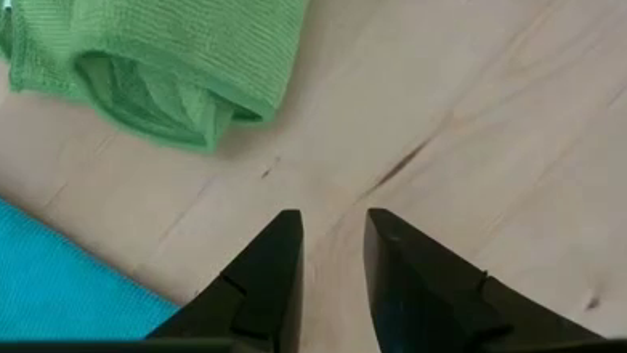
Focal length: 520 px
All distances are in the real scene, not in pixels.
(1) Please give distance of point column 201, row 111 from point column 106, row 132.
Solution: Approximately 5.4 centimeters.
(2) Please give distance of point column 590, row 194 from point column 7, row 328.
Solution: Close to 24.5 centimeters.
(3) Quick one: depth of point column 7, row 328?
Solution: Maybe 21.4 centimeters.
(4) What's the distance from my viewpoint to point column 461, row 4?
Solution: Estimated at 21.4 centimeters.
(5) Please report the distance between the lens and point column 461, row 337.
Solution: It's 6.3 centimeters away.
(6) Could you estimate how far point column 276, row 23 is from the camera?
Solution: Around 18.8 centimeters.
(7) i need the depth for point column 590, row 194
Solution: Maybe 21.1 centimeters.
